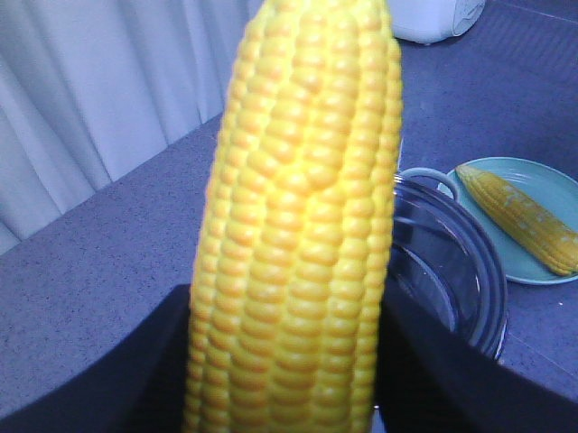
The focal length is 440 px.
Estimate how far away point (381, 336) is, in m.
0.099
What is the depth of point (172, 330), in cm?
9.0
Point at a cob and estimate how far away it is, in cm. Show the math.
Location: (302, 162)
Edge pixels: (204, 210), (393, 225)
Span in the image = sqrt((393 - 204)^2 + (225 - 210)^2) = 190 px
True span ≈ 4.3 cm
Depth = focal length * true span / span in the image = 440 * 4.3 / 190 = 10.0 cm
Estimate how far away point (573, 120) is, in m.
0.690
